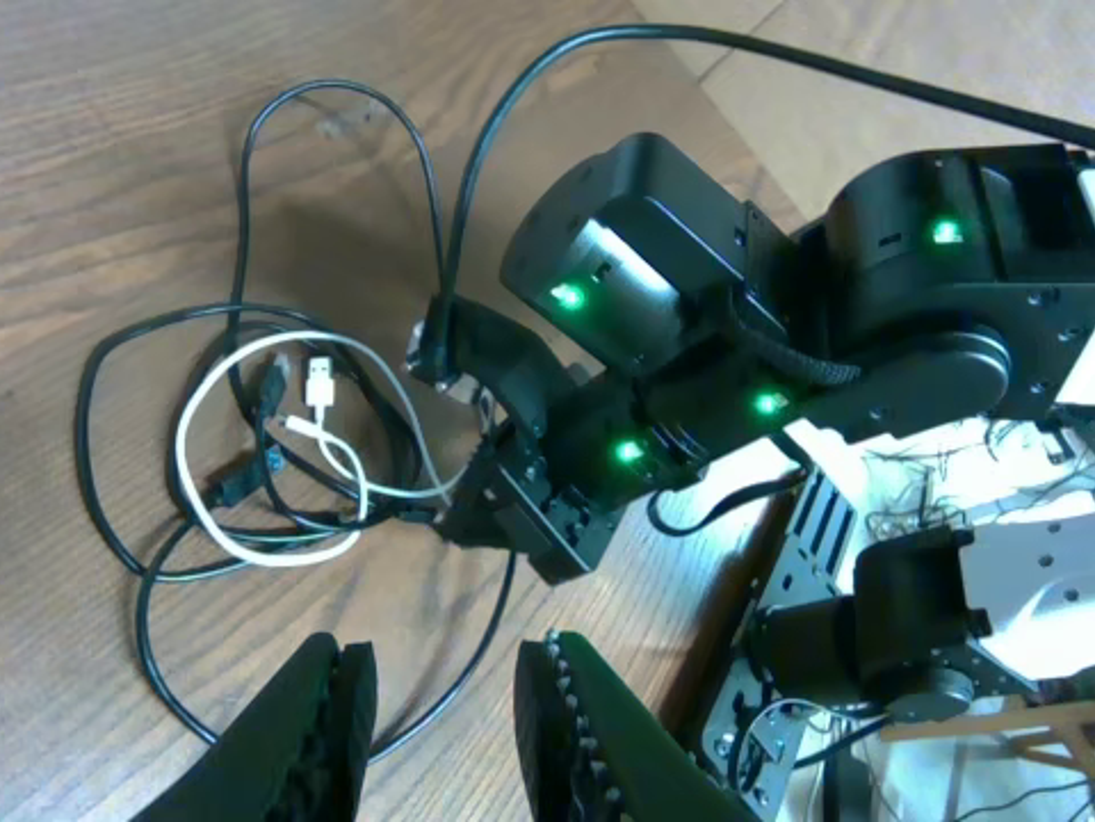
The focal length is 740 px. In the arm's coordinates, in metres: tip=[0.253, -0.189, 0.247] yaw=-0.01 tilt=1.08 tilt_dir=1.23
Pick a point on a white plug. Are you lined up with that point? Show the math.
White plug: pixel (318, 373)
Going straight down, the gripper lands at: (98, 782)
Offset right in the picture: about 0.067 m
Offset up in the picture: about 0.205 m
Picture right, in the arm's axes = (cos(yaw), sin(yaw)) = (cos(-0.01), sin(-0.01)) = (1.000, -0.010)
Picture up, in the arm's axes = (-sin(yaw), cos(yaw)) = (0.010, 1.000)
Move = offset right * picture right + offset up * picture up = 0.067 * (1.000, -0.010) + 0.205 * (0.010, 1.000) = (0.069, 0.204) m
New position = tip + move = (0.253, -0.189) + (0.069, 0.204) = (0.322, 0.015) m
Distance to move = sqrt(0.069^2 + 0.204^2) = 0.215 m
Lined up (within 0.02 m)? 0.215 >= 0.02, so no
